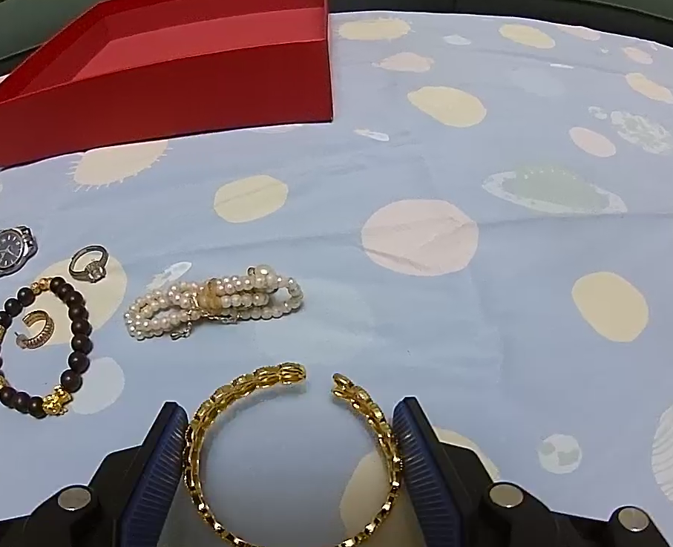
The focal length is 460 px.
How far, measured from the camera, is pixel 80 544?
5.8cm

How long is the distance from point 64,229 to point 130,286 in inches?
2.65

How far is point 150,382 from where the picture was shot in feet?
0.476

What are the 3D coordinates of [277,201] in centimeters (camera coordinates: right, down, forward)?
(-2.6, -3.3, 20.3)

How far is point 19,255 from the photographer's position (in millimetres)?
188

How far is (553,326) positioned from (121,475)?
0.144 meters

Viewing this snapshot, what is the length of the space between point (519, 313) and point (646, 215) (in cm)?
10.4

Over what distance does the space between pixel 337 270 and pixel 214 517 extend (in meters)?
0.100

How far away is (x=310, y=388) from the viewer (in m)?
0.142

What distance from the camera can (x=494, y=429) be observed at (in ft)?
0.424

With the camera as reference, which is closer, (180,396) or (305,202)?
(180,396)

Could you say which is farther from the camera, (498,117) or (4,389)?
(498,117)

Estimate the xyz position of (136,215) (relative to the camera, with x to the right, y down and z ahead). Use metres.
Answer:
(-0.096, -0.029, 0.204)

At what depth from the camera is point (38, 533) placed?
55 millimetres

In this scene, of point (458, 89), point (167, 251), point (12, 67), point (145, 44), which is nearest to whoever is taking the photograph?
point (167, 251)

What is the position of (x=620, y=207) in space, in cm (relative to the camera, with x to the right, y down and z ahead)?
(14.1, -3.3, 19.2)

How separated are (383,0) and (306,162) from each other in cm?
75.5

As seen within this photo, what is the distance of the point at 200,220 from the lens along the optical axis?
0.198 meters

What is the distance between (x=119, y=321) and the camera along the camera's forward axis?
16.3cm

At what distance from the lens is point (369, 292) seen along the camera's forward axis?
0.545ft

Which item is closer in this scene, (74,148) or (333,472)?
(333,472)

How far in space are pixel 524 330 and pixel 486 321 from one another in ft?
0.048

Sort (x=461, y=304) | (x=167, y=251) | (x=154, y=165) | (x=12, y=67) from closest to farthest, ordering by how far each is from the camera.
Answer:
(x=461, y=304) → (x=167, y=251) → (x=154, y=165) → (x=12, y=67)
